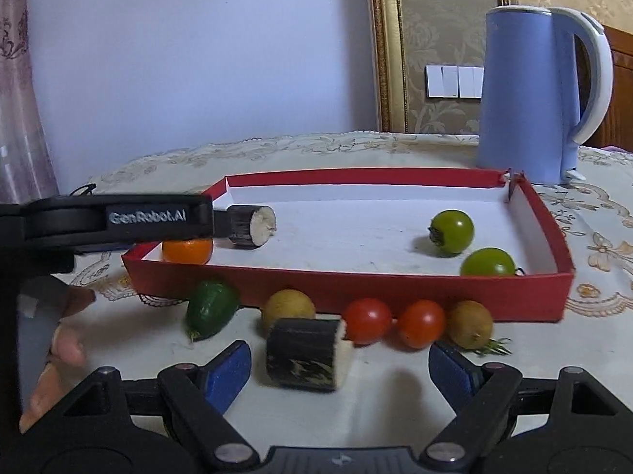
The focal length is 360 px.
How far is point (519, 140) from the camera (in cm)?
39.1
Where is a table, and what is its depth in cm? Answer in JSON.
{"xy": [611, 359], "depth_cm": 15.7}
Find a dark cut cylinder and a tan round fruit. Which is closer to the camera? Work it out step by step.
Dark cut cylinder: at (307, 360), depth ≈ 15.6 cm
Tan round fruit: at (289, 307), depth ≈ 19.5 cm
Depths: 15.6 < 19.5
Closer to the camera: dark cut cylinder
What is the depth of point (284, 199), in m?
0.387
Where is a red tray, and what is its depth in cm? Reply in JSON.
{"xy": [393, 284], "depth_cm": 19.4}
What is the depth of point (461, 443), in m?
0.058
